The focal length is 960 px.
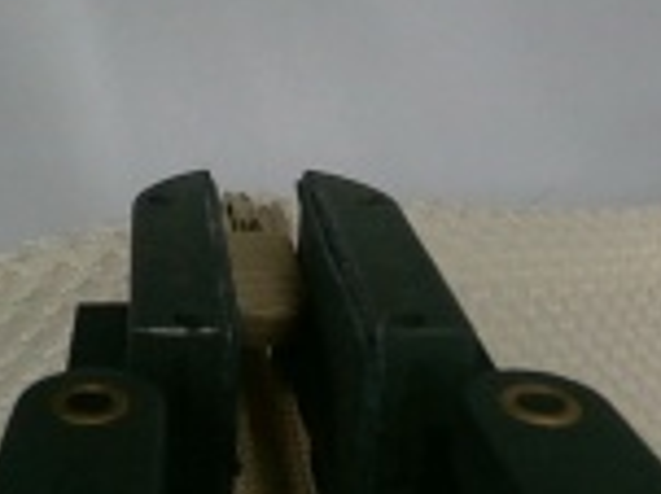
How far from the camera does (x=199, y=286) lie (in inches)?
2.90

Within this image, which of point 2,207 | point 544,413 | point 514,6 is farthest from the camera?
point 514,6

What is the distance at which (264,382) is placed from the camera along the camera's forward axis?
9.1cm

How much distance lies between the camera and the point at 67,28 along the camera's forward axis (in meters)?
0.17

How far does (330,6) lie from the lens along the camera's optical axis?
0.18 m

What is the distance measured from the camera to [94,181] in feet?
0.54

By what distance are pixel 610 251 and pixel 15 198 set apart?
4.00 inches

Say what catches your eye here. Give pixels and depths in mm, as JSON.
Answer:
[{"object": "tan zipper", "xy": [256, 247], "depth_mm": 91}]

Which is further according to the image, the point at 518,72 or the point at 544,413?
the point at 518,72

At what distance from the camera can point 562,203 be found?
0.583ft

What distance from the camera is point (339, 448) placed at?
0.08 meters

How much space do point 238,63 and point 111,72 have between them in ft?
0.08

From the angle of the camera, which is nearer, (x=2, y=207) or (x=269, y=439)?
(x=269, y=439)

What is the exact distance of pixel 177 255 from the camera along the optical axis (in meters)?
0.08

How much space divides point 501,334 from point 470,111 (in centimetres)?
5.1

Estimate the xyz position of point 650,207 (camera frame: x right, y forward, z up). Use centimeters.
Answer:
(5.5, 17.8, 0.7)

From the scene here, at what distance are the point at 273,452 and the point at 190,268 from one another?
2.3cm

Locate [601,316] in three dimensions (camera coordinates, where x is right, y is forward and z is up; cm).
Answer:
(4.2, 16.2, -1.1)
